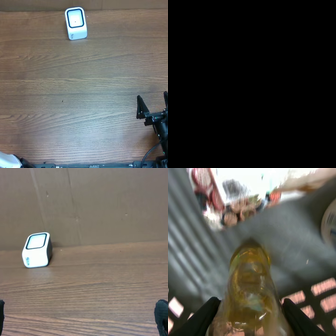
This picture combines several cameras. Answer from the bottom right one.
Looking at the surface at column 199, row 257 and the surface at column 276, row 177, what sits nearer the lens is the surface at column 276, row 177.
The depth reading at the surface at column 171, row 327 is 15.8cm.
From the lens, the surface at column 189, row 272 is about 18.6cm away.
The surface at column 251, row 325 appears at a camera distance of 7.0cm.
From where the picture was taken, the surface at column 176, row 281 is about 18.4cm away.
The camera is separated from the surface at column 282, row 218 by 16.4cm.
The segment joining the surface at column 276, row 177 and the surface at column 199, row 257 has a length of 11.9cm.
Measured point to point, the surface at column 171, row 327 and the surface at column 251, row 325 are 13.0cm apart.
